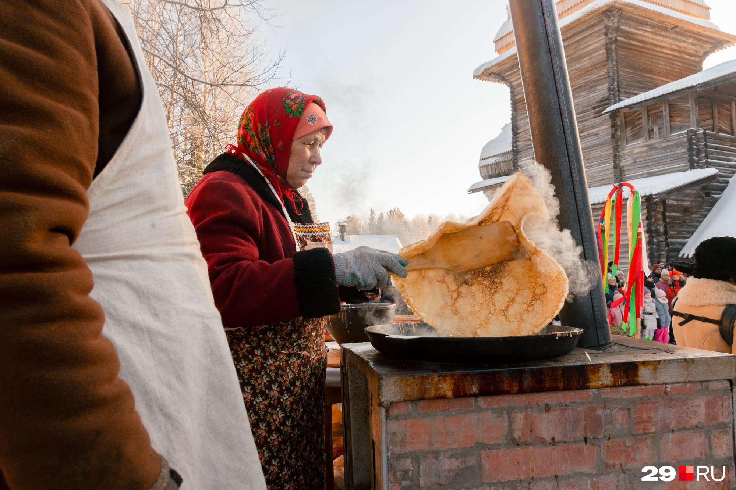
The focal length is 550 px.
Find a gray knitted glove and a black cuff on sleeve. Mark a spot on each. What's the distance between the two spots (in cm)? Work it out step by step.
Gray knitted glove: at (367, 268), depth ≈ 123.9 cm
Black cuff on sleeve: at (315, 283), depth ≈ 117.3 cm
Gap in the image plane ≈ 11.4 cm
Depth gap = 123.9 − 117.3 = 6.6 cm
Total distance = √(gap in the image plane² + depth gap²) = √(11.4² + 6.6²) = 13.2 cm
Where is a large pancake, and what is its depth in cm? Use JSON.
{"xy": [491, 285], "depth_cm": 152.0}
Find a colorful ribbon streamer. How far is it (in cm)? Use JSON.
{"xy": [633, 251], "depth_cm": 390.0}
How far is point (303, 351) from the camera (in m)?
1.382
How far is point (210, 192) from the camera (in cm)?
128.3
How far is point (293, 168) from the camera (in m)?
1.494
